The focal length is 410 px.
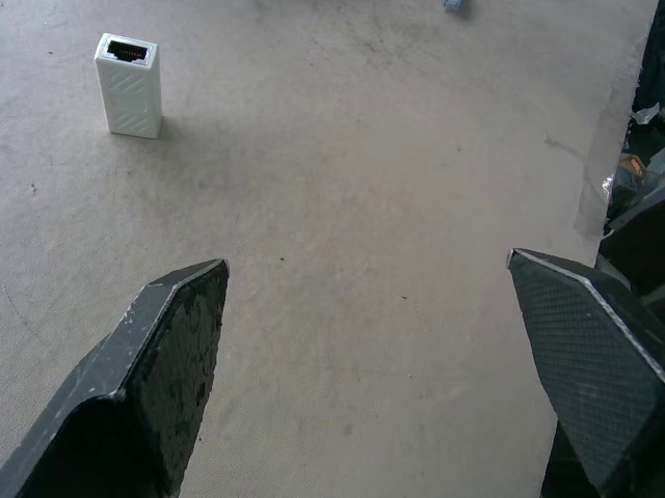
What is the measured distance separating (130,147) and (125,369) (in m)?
0.16

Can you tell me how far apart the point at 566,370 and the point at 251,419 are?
4.26 inches

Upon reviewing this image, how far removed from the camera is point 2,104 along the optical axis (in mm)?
186

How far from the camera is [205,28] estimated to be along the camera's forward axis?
247 millimetres

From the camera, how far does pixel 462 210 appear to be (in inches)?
8.95

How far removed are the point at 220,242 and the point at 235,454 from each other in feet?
0.28

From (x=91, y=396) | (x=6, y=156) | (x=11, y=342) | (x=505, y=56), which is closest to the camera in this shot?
(x=91, y=396)

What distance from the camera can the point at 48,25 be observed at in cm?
22.0

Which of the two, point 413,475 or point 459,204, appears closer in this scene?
point 413,475

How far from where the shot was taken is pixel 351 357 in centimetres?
16.8

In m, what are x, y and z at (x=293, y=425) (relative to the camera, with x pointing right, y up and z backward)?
(-0.014, -0.064, -0.149)

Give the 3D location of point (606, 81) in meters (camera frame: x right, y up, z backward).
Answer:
(0.239, 0.148, -0.355)

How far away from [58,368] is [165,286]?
3.69 inches

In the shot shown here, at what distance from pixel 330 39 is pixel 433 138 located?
0.320 ft

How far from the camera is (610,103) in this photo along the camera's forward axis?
0.34 meters

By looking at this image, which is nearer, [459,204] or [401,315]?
[401,315]

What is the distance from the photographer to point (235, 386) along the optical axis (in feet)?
0.49

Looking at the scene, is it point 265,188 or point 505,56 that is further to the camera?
point 505,56

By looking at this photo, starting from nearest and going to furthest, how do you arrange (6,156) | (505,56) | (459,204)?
(6,156), (459,204), (505,56)

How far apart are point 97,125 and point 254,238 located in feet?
0.31

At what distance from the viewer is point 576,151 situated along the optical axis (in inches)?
11.20

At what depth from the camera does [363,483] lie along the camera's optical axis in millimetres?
145

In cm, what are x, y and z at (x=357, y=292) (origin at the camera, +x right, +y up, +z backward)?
(1.1, -1.9, -18.4)
